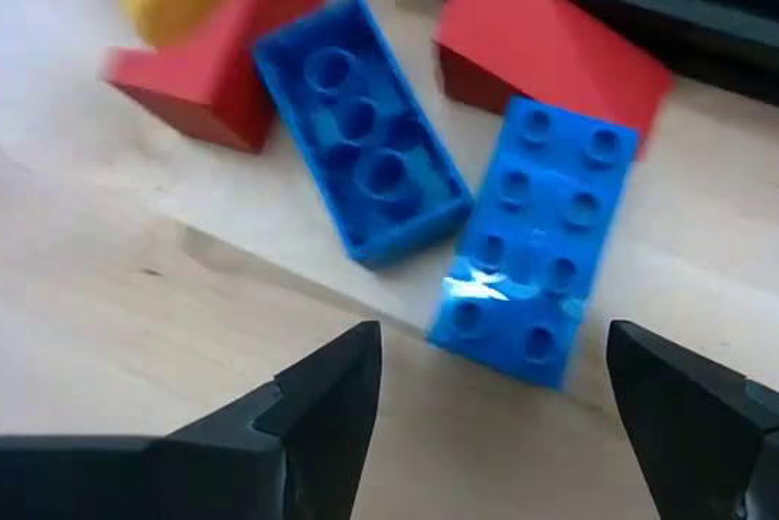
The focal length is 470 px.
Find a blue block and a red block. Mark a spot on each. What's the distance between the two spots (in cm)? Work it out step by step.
Blue block: at (394, 194), depth ≈ 11.2 cm
Red block: at (525, 48), depth ≈ 12.0 cm
Difference in the image plane ≈ 5.1 cm
Depth difference = 12.0 - 11.2 = 0.8 cm
Distance = √(difference in the image plane² + depth difference²) = √(5.1² + 0.8²) = 5.2 cm
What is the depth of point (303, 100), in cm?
12.0
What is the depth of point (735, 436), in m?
0.06
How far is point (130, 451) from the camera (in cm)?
3.5
